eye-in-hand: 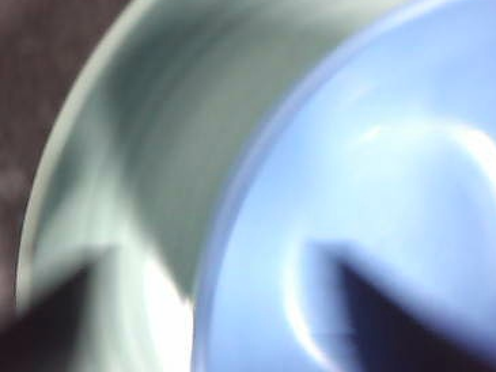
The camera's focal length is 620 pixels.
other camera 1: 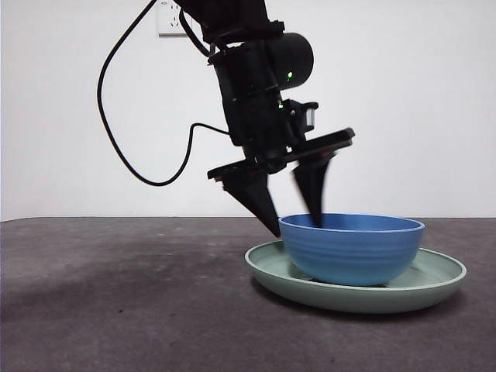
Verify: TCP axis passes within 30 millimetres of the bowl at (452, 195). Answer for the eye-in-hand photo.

no

